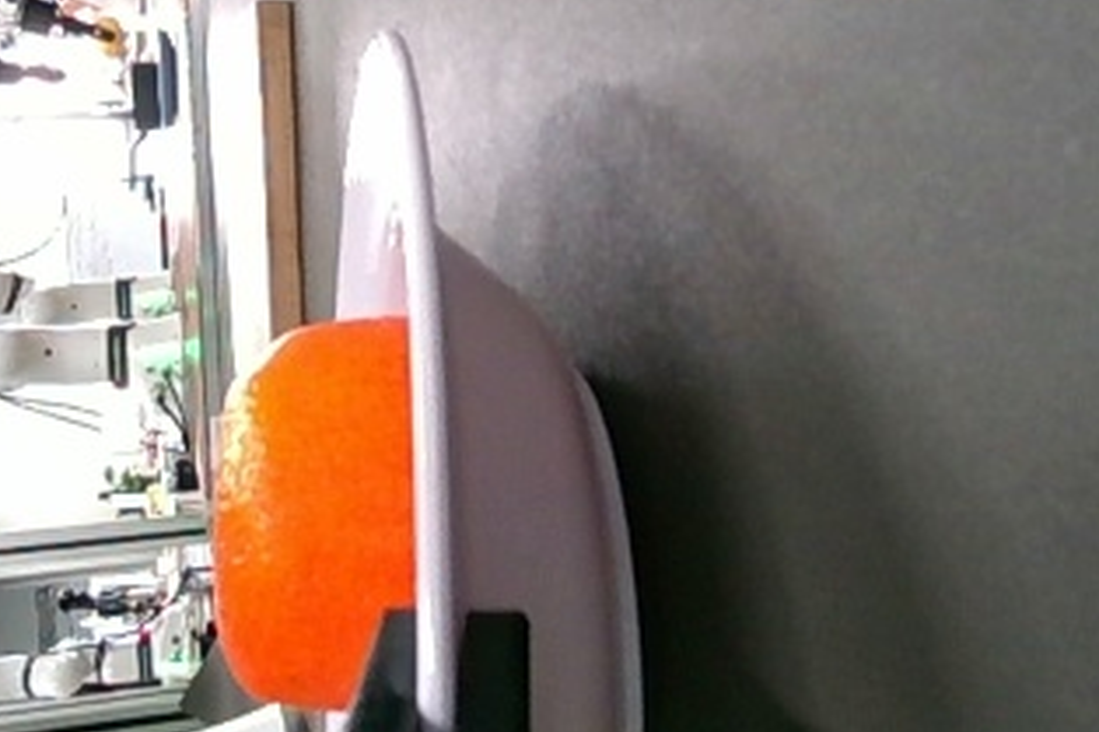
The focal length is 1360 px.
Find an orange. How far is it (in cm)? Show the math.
Pixel: (313, 446)
Endpoints: (311, 327), (311, 705)
Span in pixels = 705 - 327 = 378 px
Physical span ~ 6.0 cm
Distance = focal length * physical span / span in pixels = 1360 * 6.0 / 378 = 21.6 cm
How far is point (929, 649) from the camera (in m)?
0.135
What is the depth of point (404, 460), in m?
0.206
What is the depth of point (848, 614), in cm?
15.0
